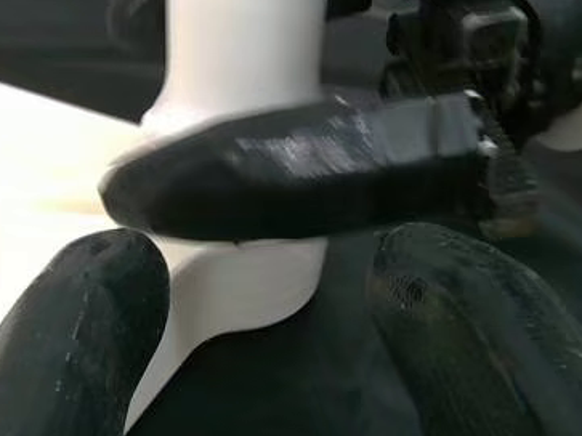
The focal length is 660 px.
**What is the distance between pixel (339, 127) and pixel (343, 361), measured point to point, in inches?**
4.5 in or so.

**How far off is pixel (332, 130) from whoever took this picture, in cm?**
About 10.7 cm from the camera.

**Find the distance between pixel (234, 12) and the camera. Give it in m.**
The camera is 0.136 m from pixel (234, 12).

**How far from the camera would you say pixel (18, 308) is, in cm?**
7.3 cm from the camera.

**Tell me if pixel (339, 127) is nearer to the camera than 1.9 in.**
no

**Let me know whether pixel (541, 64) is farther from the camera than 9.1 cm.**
yes

